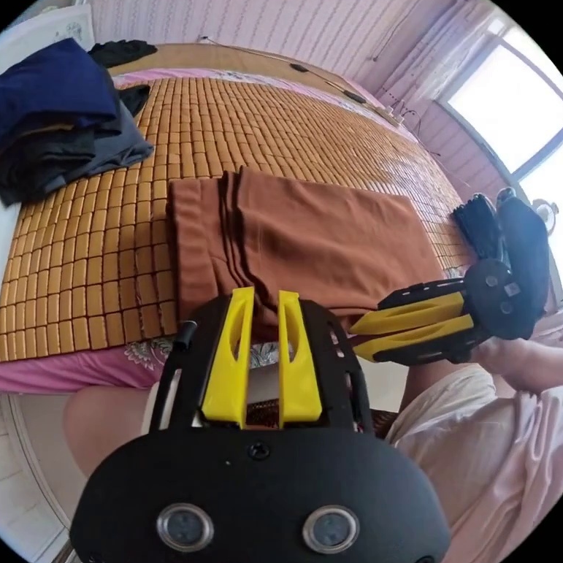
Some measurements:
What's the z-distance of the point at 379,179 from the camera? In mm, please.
It's about 716 mm away.
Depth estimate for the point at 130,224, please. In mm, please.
The depth is 313 mm.
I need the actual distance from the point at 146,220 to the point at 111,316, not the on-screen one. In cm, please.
It's about 18.7 cm.
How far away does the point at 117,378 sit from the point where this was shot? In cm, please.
It's 24.4 cm away.
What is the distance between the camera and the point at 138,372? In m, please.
Depth: 0.259 m.
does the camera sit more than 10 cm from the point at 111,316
yes
